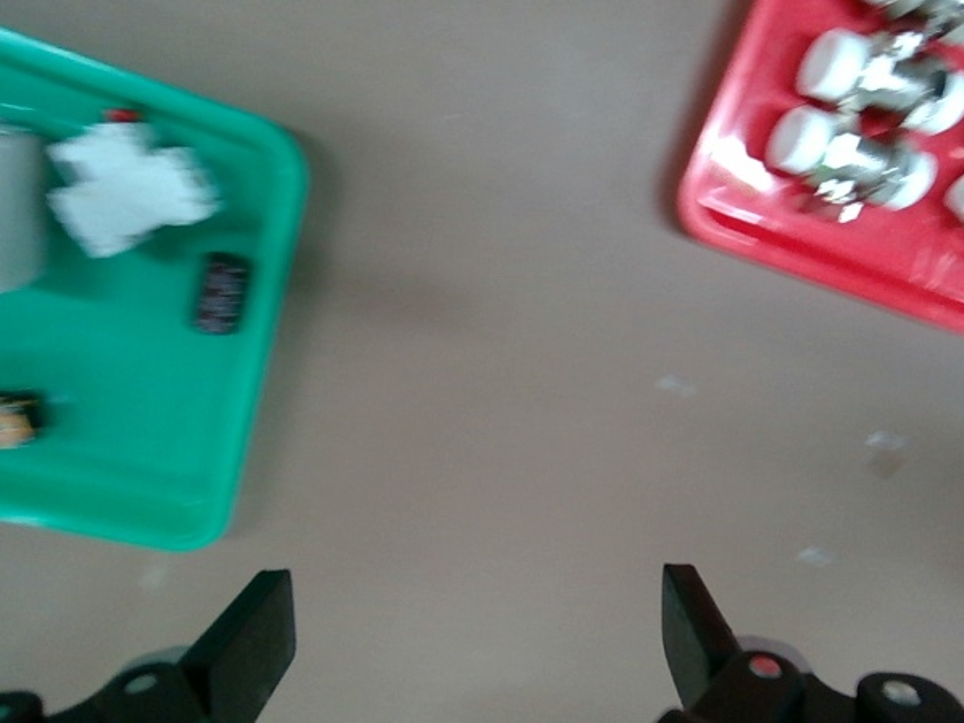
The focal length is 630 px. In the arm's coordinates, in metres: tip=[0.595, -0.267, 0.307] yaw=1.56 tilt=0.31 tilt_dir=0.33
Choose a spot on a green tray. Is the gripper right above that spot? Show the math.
Green tray: pixel (152, 399)
Where the gripper would land: (457, 270)
Gap right in the image ≈ -0.232 m
Gap up in the image ≈ -0.087 m
Image right, in the arm's axes = (cos(yaw), sin(yaw)) = (cos(1.56), sin(1.56)) = (0.011, 1.000)
Image up, in the arm's axes = (-sin(yaw), cos(yaw)) = (-1.000, 0.011)
Move = gap right × image right + gap up × image up = -0.232 × (0.011, 1.000) + (-0.087) × (-1.000, 0.011) = (0.084, -0.233) m
Goal = tip + move = (0.595, -0.267) + (0.084, -0.233) = (0.679, -0.500) m
Length of the move = √(0.084² + (-0.233)²) = 0.248 m
Lined up (within 0.02 m)? 0.248 ≥ 0.02, so no
